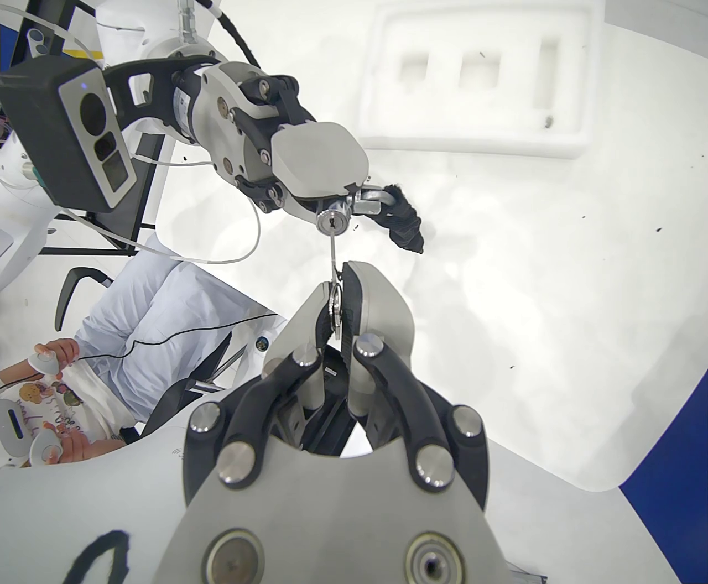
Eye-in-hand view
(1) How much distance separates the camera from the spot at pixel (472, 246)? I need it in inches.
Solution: 15 in
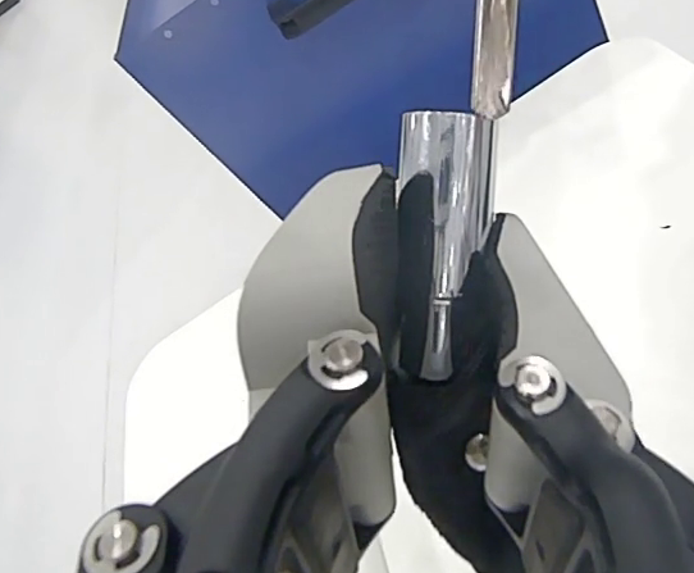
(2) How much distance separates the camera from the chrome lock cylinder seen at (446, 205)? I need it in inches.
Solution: 4 in
